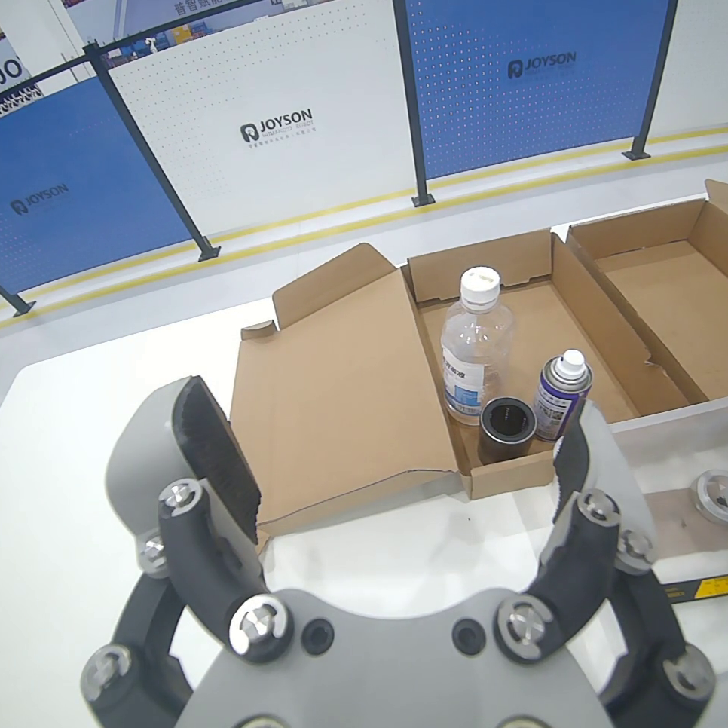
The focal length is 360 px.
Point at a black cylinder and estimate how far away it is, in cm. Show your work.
Position in the image: (506, 417)
Edges: (505, 459), (509, 397)
Size in the image = √((509 − 505)² + (459 − 397)²) = 62 px
Actual size ≈ 5.7 cm
Distance = focal length × actual size ÷ size in the image = 360 × 5.7 ÷ 62 = 33.1 cm
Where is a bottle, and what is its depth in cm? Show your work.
Position in the image: (478, 325)
Edges: (441, 340), (510, 350)
Size in the image = √((510 − 441)² + (350 − 340)²) = 70 px
Actual size ≈ 6.1 cm
Distance = focal length × actual size ÷ size in the image = 360 × 6.1 ÷ 70 = 31.4 cm
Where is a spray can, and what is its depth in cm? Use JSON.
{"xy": [566, 375], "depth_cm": 30.8}
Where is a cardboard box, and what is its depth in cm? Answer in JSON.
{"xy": [720, 282], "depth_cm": 47.4}
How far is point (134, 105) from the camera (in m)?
1.754
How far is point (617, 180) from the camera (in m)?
2.110
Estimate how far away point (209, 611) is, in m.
0.067
